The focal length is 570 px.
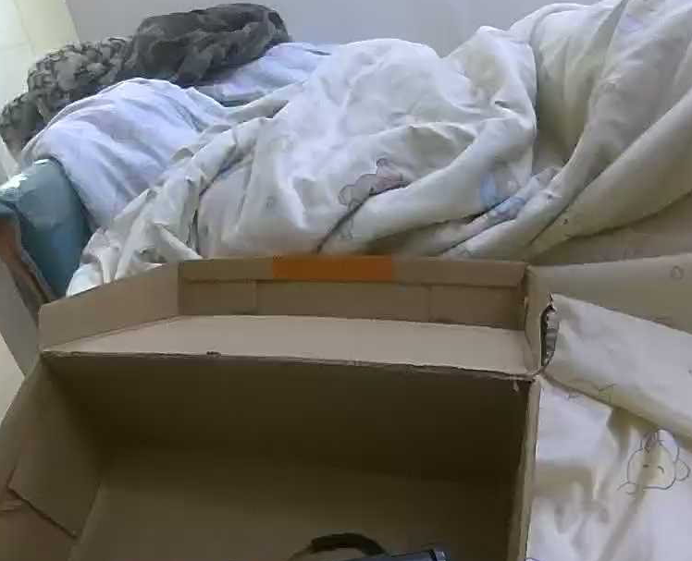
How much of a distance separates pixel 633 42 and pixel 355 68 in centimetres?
31.6

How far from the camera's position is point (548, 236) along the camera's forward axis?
16.73 inches

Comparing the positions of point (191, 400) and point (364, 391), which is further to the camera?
point (191, 400)

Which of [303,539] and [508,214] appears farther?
[508,214]

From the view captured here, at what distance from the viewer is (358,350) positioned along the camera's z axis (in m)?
0.282

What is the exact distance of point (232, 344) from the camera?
0.285 meters

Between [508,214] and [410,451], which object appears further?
[508,214]

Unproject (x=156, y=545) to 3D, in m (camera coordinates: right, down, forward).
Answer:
(-0.117, 0.163, 0.311)

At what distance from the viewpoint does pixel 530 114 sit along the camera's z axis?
493mm

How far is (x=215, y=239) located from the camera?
1.663ft

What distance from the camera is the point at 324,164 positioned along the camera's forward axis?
48.9cm

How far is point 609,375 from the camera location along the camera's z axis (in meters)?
0.346

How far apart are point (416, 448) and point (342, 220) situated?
0.712 ft

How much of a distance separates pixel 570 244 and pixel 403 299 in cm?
14.4

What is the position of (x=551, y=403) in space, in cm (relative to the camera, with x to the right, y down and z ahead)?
(13.5, 7.2, 34.6)

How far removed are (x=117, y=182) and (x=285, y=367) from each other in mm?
477

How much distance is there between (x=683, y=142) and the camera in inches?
14.10

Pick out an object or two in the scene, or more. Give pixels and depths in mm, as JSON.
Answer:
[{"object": "cardboard box", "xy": [258, 428], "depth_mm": 320}, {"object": "cream duvet", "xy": [674, 206], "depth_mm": 387}]
